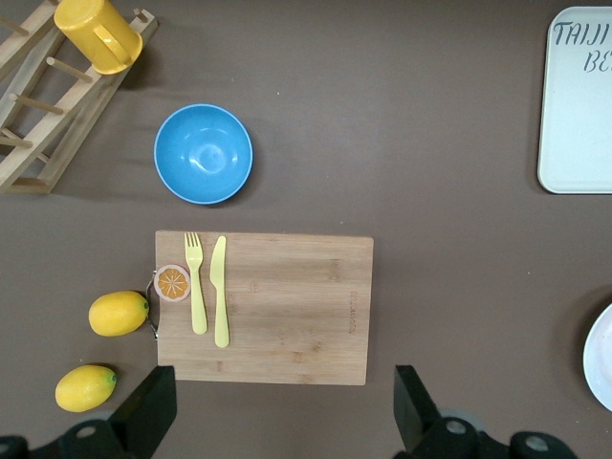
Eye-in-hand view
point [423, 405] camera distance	11.7 centimetres.
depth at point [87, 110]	52.8 centimetres.
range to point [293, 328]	57.5 centimetres.
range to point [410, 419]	12.2 centimetres.
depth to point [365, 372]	59.0 centimetres.
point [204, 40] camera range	53.7 centimetres.
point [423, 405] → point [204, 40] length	57.0 centimetres.
